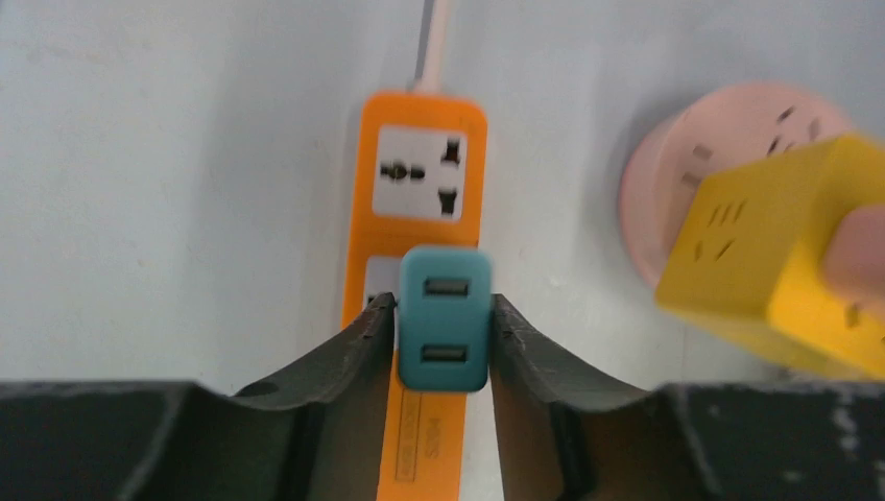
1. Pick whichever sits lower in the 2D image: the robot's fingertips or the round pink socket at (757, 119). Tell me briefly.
The robot's fingertips are lower in the 2D image.
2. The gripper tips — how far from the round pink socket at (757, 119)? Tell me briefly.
About 15.2 cm.
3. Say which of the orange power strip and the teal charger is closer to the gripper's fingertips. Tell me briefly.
That would be the teal charger.
